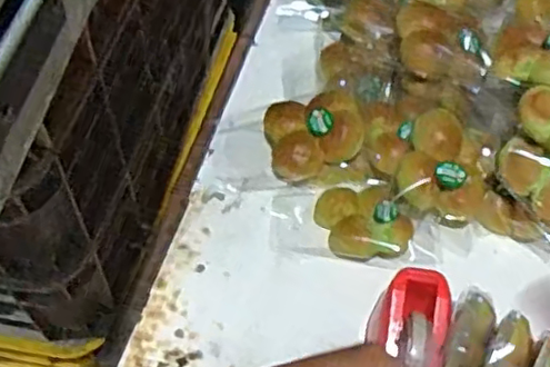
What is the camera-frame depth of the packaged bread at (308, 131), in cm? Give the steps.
Edges: (267, 142), (364, 120)
Actual size across the view ≈ 12.4 cm
Size in the image = √((364 − 267)² + (142 − 120)²) = 99 px
Focal length ≈ 670 px
Depth = focal length × actual size / size in the image = 670 × 12.4 / 99 = 83.9 cm
